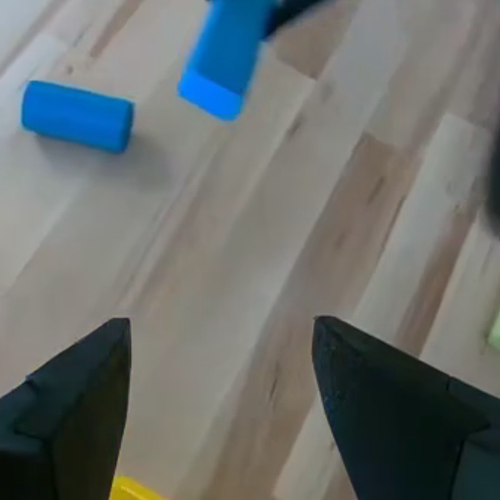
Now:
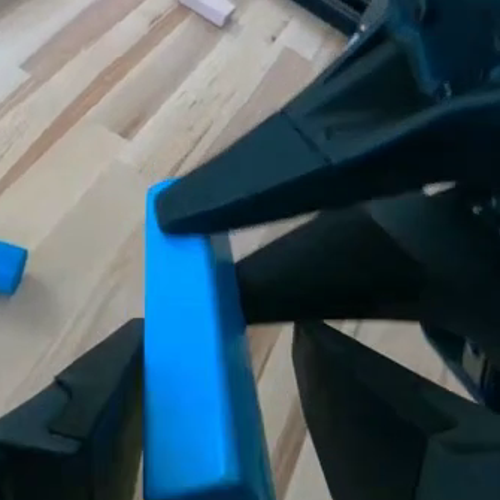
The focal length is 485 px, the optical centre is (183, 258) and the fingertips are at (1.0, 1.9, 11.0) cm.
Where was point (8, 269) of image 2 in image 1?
[115, 123]
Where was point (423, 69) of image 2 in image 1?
out of view
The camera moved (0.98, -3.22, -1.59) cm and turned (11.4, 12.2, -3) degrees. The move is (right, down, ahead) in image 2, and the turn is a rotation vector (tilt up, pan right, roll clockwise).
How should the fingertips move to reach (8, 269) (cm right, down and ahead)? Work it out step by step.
In image 1: (115, 123)
Lens distortion: small
Without the rotation = (115, 123) rotated by (-11.4, -12.2, 3) degrees = (14, 213)
Shift in y = 213 - 269 = -56 px
Pixels from centre = 213 - 258 = -45 px
Depth = (focal length * move down - pixels from centre * move ahead) / shift = (485 * (-3.22) - (-45) * (-1.59)) / (-56) = (-1561.7 - 71.55) / (-56) = -1633.25 / (-56) = 29.2 cm
Right of the camera = (x - centre x) * depth / focal length = (8 - 183) * 29.2 / 485 = -10.5 cm
Down from the camera = (y - centre y) * depth / focal length = (269 - 258) * 29.2 / 485 = 0.7 cm
From the fingertips = (right, down, depth) - fingertips = (-10.5, 0.7, 29.2) - (1.0, 1.9, 11.0) = (-11.5, -1.2, 18.2) cm
Would the fingertips close on that exact spot? no
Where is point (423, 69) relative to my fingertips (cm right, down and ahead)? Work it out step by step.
In image 1: out of view, so can't triangulate
Depth by eye ≈ 10.4 cm
Right of the camera = (x - centre x) * depth / focal length = (423 - 183) * 10.4 / 485 = 5.1 cm
Down from the camera = (y - centre y) * depth / focal length = (69 - 258) * 10.4 / 485 = -4.1 cm
From the fingertips = (right, down, depth) - fingertips = (5.1, -4.1, 10.4) - (1.0, 1.9, 11.0) = (4.1, -6.0, -0.6) cm
Would the fingertips close on that exact spot? no
